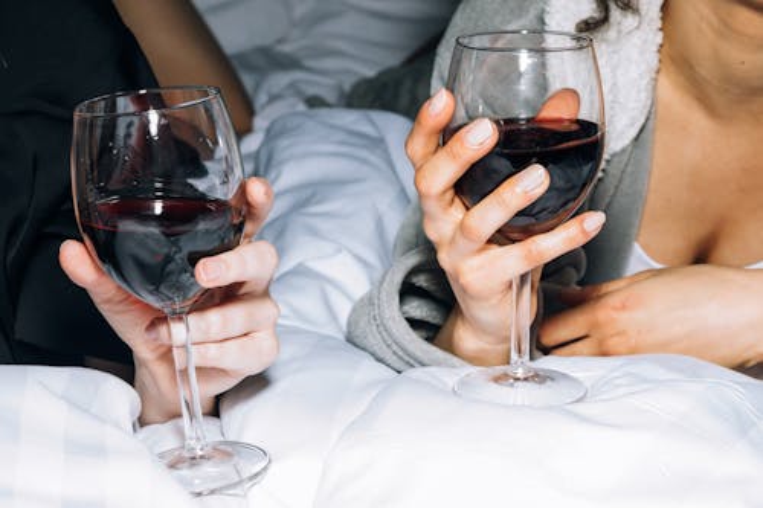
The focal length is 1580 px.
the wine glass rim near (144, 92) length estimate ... 0.069 m
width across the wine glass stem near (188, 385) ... 0.010 m
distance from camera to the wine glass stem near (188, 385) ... 0.832 m
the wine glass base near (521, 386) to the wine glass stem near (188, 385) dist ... 0.175 m
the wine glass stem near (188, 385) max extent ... 0.072 m
